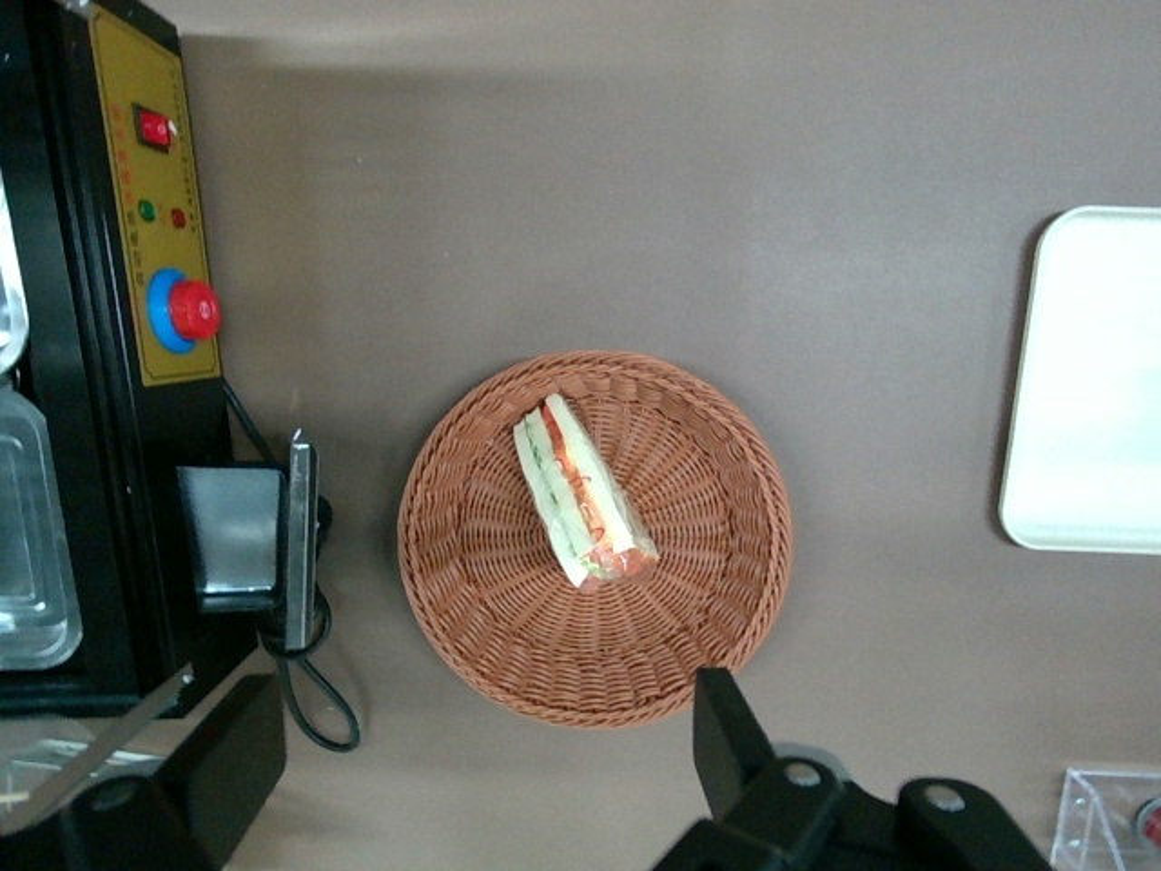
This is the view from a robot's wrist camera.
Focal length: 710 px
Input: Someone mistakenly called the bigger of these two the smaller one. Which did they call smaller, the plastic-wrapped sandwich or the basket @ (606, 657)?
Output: the basket
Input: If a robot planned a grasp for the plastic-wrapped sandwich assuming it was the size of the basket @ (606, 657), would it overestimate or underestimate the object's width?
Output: overestimate
